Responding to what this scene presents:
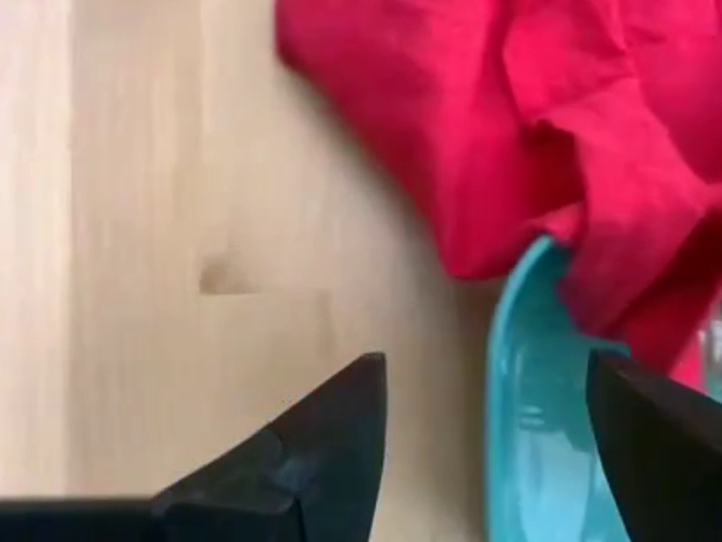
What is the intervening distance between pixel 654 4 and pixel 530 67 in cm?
5.8

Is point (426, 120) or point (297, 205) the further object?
point (297, 205)

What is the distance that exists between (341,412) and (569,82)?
7.00 inches

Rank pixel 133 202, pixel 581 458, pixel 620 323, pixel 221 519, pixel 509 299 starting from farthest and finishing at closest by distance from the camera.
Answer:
pixel 133 202 → pixel 581 458 → pixel 620 323 → pixel 509 299 → pixel 221 519

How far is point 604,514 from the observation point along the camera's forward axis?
19.9 cm

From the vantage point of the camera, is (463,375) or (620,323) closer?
(620,323)

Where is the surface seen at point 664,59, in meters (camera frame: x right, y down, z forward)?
(0.117, -0.082, 0.210)

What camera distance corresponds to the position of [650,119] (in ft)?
0.532

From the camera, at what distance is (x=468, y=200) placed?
16.8 centimetres

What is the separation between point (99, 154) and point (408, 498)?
171 mm

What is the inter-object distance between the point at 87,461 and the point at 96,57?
14.9 cm

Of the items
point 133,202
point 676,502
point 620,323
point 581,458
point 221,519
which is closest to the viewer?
point 221,519

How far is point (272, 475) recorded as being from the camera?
0.062 m

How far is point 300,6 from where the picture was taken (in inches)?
8.03

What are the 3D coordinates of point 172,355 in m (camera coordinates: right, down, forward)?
(-0.068, 0.031, 0.217)

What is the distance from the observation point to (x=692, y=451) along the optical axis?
0.219 ft

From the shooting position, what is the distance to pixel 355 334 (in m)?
0.214

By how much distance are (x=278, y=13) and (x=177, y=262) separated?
97 millimetres

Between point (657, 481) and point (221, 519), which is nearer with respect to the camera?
point (221, 519)

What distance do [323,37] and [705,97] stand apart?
0.145m

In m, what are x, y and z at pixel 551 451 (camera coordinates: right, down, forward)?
(0.070, 0.066, 0.202)

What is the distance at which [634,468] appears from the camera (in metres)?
0.083

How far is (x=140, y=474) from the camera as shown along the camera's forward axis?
21.3cm
